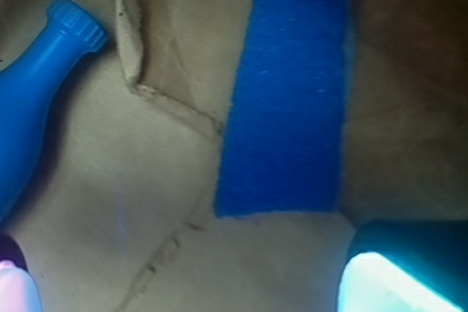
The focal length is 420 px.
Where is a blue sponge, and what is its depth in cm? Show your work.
Pixel: (280, 157)
Edge pixels: (235, 83), (344, 92)
Size in pixels = sqrt((344 - 235)^2 + (92 - 83)^2) = 109 px
True size ≈ 2.6 cm
Distance from the camera = focal length * true size / size in pixels = 420 * 2.6 / 109 = 10.0 cm
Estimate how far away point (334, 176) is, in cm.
9.5
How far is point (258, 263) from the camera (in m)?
0.122
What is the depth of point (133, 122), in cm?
12.6
